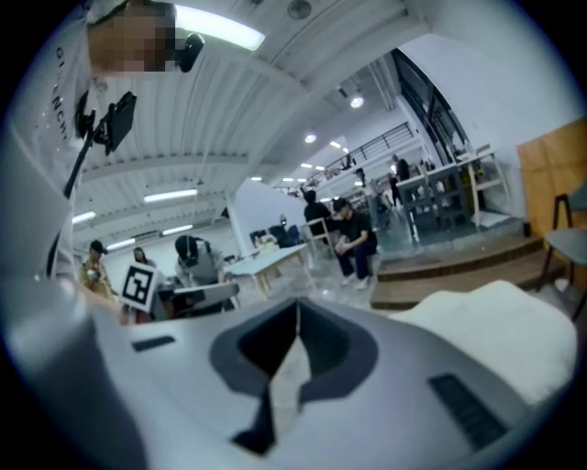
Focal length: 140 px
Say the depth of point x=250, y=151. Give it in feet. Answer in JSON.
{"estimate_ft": 8.5}
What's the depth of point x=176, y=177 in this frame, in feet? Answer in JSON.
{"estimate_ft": 7.7}
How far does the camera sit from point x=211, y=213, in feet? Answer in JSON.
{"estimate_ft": 15.7}
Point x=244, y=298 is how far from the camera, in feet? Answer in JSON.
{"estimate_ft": 8.0}
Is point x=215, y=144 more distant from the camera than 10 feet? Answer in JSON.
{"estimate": false}
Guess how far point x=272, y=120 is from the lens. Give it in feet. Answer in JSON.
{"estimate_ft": 6.4}
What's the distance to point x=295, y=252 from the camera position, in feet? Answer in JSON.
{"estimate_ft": 5.0}
